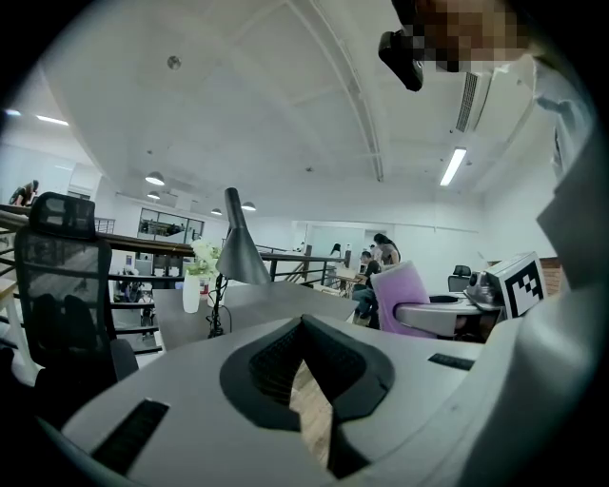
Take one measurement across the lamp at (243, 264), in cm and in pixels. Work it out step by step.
Physical span ≈ 11.5 cm
Edge pixels: (217, 262), (265, 267)
Span in the image = sqrt((265 - 217)^2 + (267 - 262)^2) = 48 px
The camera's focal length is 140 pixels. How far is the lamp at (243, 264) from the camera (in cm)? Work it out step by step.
Distance = focal length * physical span / span in the image = 140 * 11.5 / 48 = 33.5 cm
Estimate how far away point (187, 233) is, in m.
5.291
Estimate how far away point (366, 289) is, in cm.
251.8
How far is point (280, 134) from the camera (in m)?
2.570
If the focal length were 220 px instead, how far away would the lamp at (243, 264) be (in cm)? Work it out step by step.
Distance = focal length * physical span / span in the image = 220 * 11.5 / 48 = 52.7 cm
